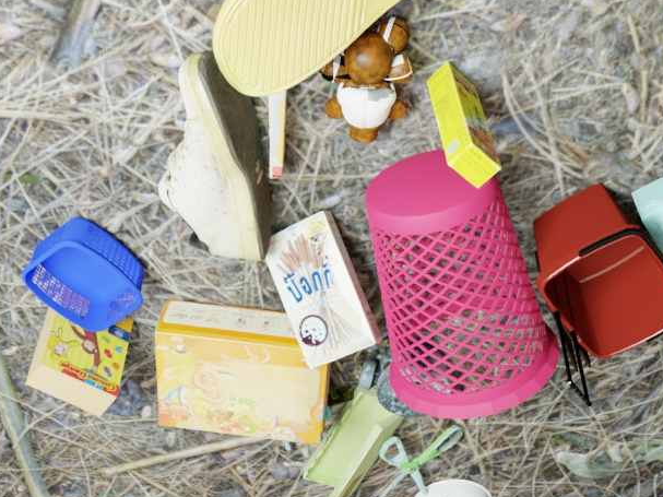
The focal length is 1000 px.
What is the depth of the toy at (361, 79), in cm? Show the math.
Edges: (366, 31), (366, 143)
Physical size parallel to the image plane ~ 10.4 cm
Size in the image = 143 - 31 = 112 px
Depth = focal length * physical size / size in the image = 1000 * 10.4 / 112 = 92.9 cm
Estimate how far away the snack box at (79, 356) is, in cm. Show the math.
Edges: (126, 316), (97, 416)
Physical size parallel to the image plane ~ 11.5 cm
Size in the image = sqrt((126 - 97)**2 + (416 - 316)**2) = 104 px
Depth = focal length * physical size / size in the image = 1000 * 11.5 / 104 = 110.6 cm
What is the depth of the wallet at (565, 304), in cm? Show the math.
Edges: (569, 246), (572, 384)
Physical size parallel to the image plane ~ 15.1 cm
Size in the image = sqrt((572 - 569)**2 + (384 - 246)**2) = 138 px
Depth = focal length * physical size / size in the image = 1000 * 15.1 / 138 = 109.4 cm
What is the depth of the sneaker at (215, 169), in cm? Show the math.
Edges: (210, 51), (210, 252)
Physical size parallel to the image plane ~ 19.7 cm
Size in the image = 252 - 51 = 201 px
Depth = focal length * physical size / size in the image = 1000 * 19.7 / 201 = 98.0 cm
